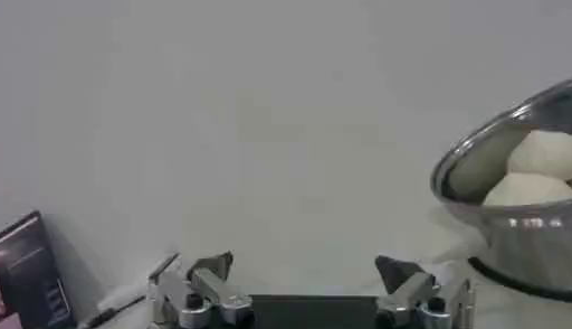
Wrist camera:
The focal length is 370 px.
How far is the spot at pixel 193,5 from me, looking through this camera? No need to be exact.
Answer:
About 26 in.
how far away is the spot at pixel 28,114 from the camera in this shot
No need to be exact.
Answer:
About 29 in.
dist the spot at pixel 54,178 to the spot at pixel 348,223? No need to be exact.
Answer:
About 24 in.
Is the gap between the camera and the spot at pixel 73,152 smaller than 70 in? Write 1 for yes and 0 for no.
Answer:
1
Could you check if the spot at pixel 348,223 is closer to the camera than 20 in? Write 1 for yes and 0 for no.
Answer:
0
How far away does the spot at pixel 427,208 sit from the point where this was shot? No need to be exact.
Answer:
About 26 in.
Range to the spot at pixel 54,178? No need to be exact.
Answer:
About 29 in.
